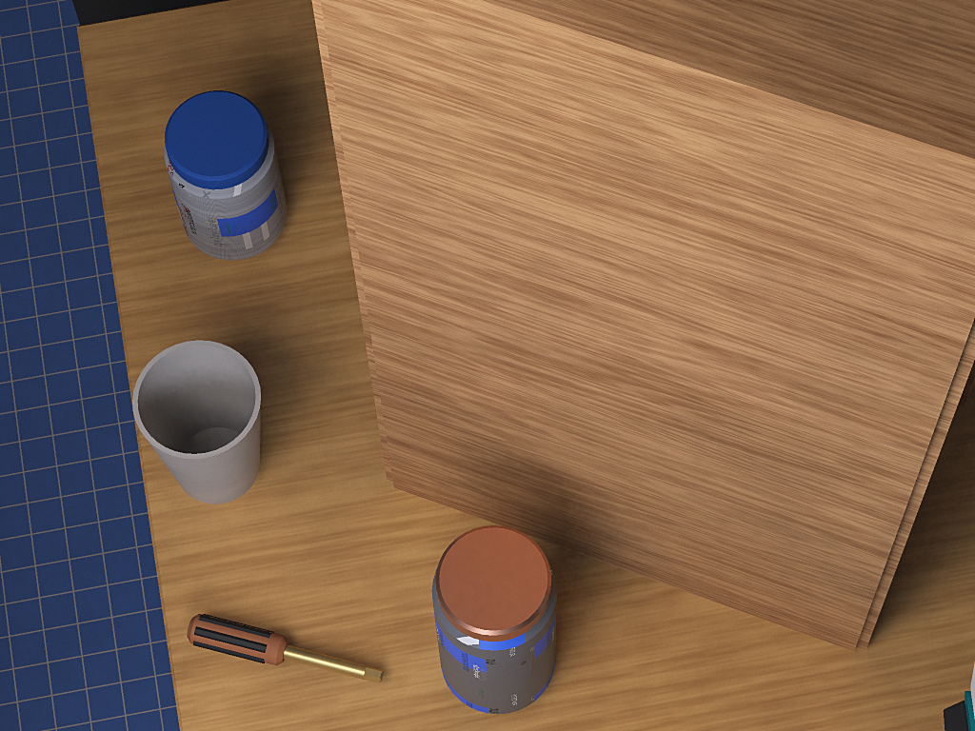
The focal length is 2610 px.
> distance from camera to the screwdriver seen at (267, 647)? Roughly is fine.
1.5 meters
> Does the point at (774, 278) lie farther from the camera than the cup seen at (202, 418)? Yes or no?
No
> What depth does the camera see the jar seen at (495, 619) at? Roughly is fine.
1.4 meters
> What's the z-distance of the point at (184, 358) from the camera? Roughly is fine.
1.5 meters
> Which is nearest the camera out of the point at (469, 437) and the point at (873, 214)?
The point at (873, 214)
> The point at (358, 337) and the point at (507, 94): which of them is farther from the lens?
The point at (358, 337)
> Work out how far the screwdriver seen at (267, 647) is from the point at (507, 94). Roughly is fine.
0.5 meters
> What's the depth to the point at (364, 350)? Roughly is fine.
1.6 meters
